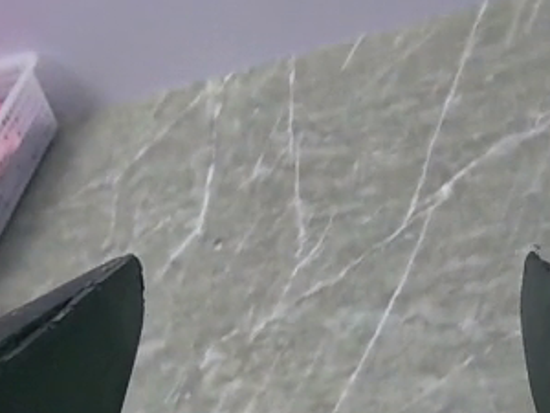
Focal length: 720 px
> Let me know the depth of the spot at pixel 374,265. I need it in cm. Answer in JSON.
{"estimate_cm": 61.6}
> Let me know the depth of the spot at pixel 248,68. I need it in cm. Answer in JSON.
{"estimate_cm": 91.4}
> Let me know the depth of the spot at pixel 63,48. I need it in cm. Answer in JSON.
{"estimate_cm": 96.9}
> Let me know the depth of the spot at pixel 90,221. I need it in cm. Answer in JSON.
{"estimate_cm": 85.7}
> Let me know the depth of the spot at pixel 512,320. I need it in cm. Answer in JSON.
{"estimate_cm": 52.1}
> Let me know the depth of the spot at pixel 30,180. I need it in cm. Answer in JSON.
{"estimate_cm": 97.8}
